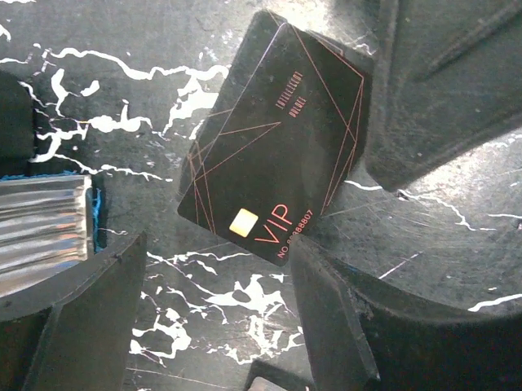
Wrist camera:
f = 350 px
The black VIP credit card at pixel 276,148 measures 6cm across.
